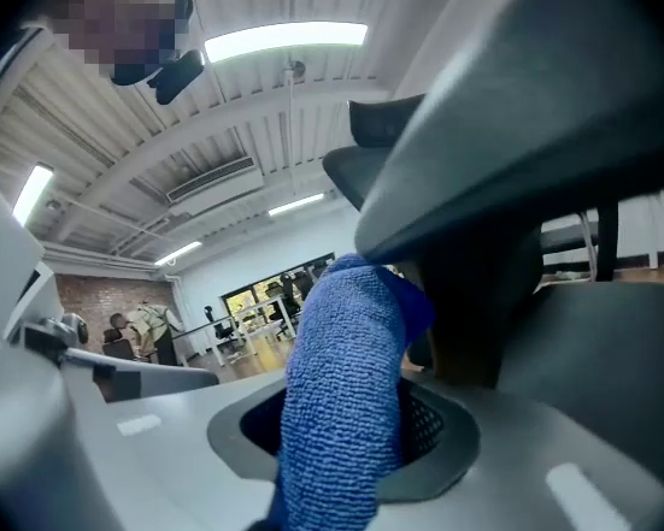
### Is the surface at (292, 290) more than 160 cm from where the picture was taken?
Yes.

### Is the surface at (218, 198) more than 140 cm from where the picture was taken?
Yes.

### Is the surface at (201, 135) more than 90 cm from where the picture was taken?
Yes.

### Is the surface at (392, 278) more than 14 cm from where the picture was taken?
No.

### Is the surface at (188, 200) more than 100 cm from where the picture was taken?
Yes.

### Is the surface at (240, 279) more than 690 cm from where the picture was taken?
No.

